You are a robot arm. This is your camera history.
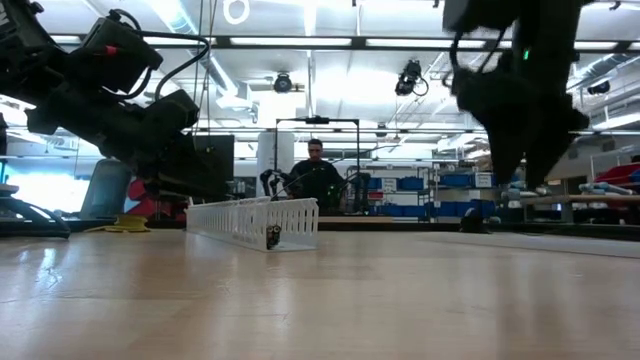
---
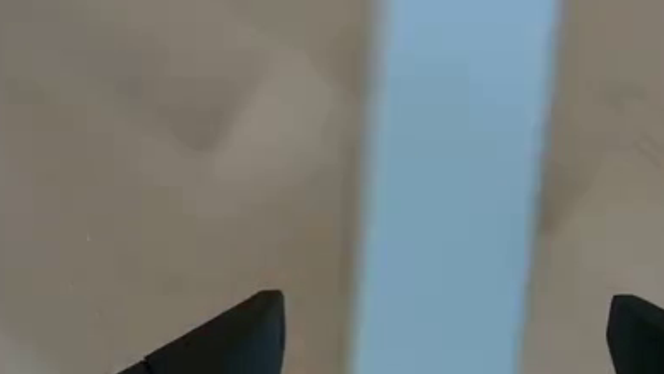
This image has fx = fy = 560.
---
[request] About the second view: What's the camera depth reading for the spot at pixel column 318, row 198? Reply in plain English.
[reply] The spot at pixel column 318, row 198 appears at a camera distance of 18 centimeters.
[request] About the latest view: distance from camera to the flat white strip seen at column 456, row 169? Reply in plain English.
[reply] The camera is separated from the flat white strip seen at column 456, row 169 by 17 centimeters.
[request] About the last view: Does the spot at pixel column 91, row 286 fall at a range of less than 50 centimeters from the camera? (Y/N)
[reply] Y.
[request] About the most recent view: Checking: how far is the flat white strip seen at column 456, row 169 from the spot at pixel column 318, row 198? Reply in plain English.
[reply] The actual distance between the flat white strip seen at column 456, row 169 and the spot at pixel column 318, row 198 is close to 4 centimeters.
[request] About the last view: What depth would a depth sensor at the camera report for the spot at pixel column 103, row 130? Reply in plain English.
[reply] The estimated depth of the spot at pixel column 103, row 130 from the camera is 19 centimeters.
